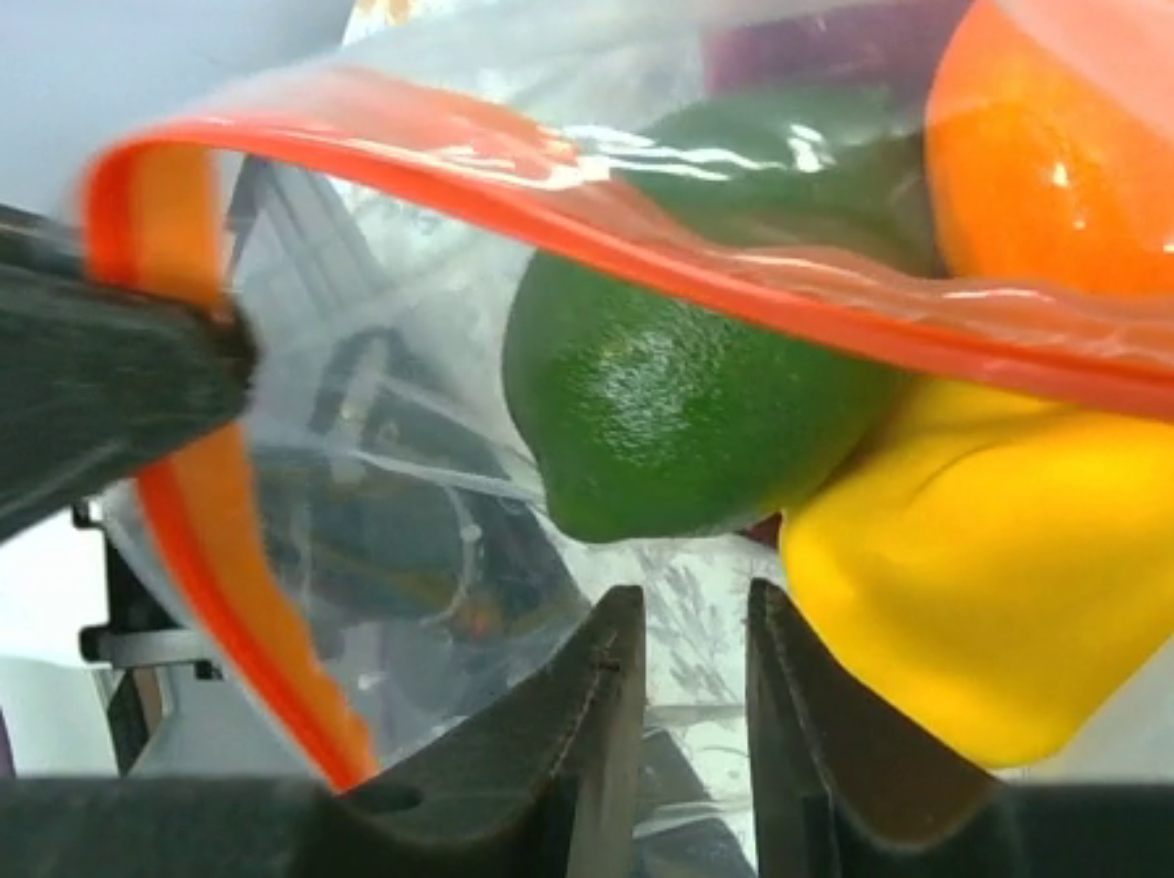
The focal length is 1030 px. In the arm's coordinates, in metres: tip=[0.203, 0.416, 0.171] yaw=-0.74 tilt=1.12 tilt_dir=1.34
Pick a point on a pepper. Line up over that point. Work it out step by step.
Pepper: at (1007, 544)
Where the gripper would land: (866, 592)
Offset right in the image ≈ 0.023 m
Offset up in the image ≈ 0.009 m
Image right, in the arm's axes = (cos(yaw), sin(yaw)) = (cos(-0.74), sin(-0.74)) = (0.738, -0.674)
Image up, in the arm's axes = (-sin(yaw), cos(yaw)) = (0.674, 0.738)
Move = offset right × image right + offset up × image up = 0.023 × (0.738, -0.674) + 0.009 × (0.674, 0.738) = (0.023, -0.009) m
Target = tip + move = (0.203, 0.416) + (0.023, -0.009) = (0.226, 0.407) m
Distance to move = √(0.023² + (-0.009)²) = 0.025 m
Already lined up (within 0.02 m)? 0.025 ≥ 0.02, so no
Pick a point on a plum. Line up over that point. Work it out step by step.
Plum: at (869, 45)
Where the gripper would land: (866, 592)
Offset right in the image ≈ 0.005 m
Offset up in the image ≈ 0.094 m
Image right, in the arm's axes = (cos(yaw), sin(yaw)) = (cos(-0.74), sin(-0.74)) = (0.738, -0.674)
Image up, in the arm's axes = (-sin(yaw), cos(yaw)) = (0.674, 0.738)
Move = offset right × image right + offset up × image up = 0.005 × (0.738, -0.674) + 0.094 × (0.674, 0.738) = (0.067, 0.066) m
Target = tip + move = (0.203, 0.416) + (0.067, 0.066) = (0.270, 0.482) m
Distance to move = √(0.067² + 0.066²) = 0.094 m
Already lined up (within 0.02 m)? 0.094 ≥ 0.02, so no
